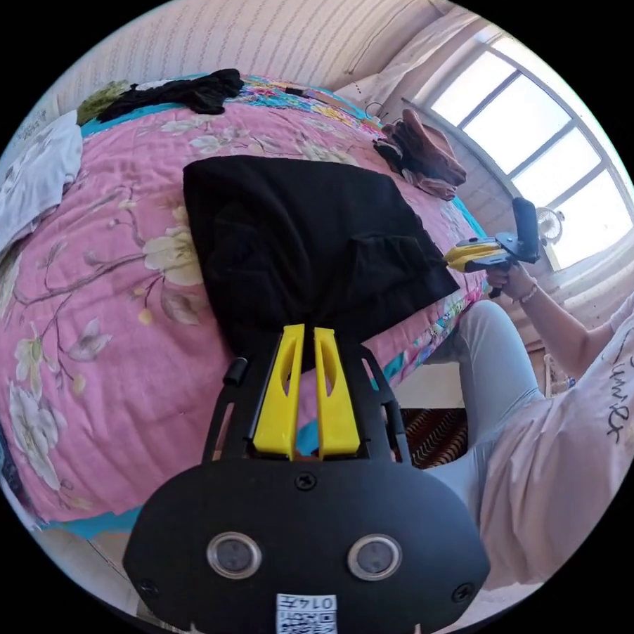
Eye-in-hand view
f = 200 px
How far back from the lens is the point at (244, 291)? about 0.178 m
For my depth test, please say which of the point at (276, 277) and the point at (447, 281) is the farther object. the point at (447, 281)
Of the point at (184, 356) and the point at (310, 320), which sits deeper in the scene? the point at (310, 320)
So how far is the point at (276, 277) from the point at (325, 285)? about 0.063 m
